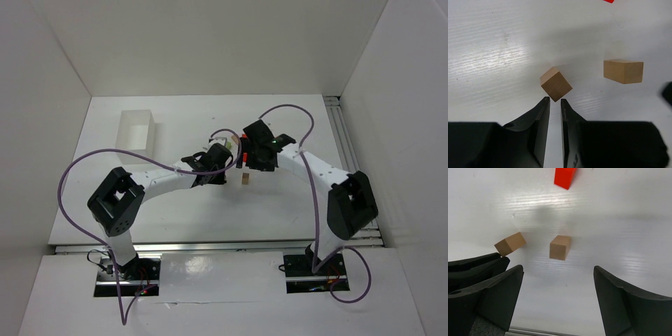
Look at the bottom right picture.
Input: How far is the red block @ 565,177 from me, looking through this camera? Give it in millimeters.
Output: Approximately 195 mm.
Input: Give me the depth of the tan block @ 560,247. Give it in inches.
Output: The tan block @ 560,247 sits about 7.8 in away.
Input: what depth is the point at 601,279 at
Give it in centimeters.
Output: 11.9 cm.
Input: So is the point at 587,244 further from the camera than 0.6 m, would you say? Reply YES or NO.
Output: NO
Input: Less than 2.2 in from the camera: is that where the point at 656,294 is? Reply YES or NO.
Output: NO
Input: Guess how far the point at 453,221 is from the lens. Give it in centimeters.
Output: 27.5 cm or so.
